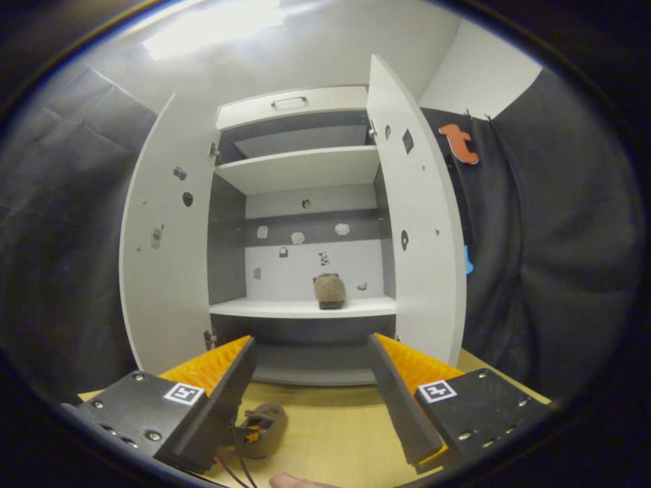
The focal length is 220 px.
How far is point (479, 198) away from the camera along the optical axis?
78.8cm

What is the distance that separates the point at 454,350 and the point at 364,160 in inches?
23.22

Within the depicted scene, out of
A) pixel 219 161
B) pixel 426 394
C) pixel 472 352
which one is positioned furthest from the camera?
pixel 472 352

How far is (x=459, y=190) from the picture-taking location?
803mm

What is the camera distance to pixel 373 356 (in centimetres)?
13.1

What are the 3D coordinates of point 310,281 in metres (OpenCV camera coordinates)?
(-0.053, 0.150, 0.752)

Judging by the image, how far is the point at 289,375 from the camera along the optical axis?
454 mm

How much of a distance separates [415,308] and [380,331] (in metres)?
0.455

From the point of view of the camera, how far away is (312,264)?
0.761 metres

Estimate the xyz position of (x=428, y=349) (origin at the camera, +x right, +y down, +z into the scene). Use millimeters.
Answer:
(143, 160, 240)

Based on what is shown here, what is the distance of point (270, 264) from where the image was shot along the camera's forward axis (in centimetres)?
77.5

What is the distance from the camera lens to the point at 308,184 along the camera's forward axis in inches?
30.15

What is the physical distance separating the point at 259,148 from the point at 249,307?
0.637 m

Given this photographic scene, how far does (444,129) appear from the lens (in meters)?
0.832

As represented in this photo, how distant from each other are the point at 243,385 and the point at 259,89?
2.066 metres

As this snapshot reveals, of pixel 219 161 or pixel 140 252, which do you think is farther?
pixel 219 161

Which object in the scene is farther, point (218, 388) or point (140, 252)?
point (140, 252)

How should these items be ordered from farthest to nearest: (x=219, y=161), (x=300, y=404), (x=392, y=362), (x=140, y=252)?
(x=219, y=161), (x=300, y=404), (x=140, y=252), (x=392, y=362)

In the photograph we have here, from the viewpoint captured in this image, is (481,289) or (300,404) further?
(481,289)

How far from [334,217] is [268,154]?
393mm

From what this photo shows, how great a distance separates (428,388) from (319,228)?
28.62 inches

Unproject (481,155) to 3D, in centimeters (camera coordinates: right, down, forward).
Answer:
(78.4, -50.1, 79.3)

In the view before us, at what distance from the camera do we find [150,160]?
286 mm
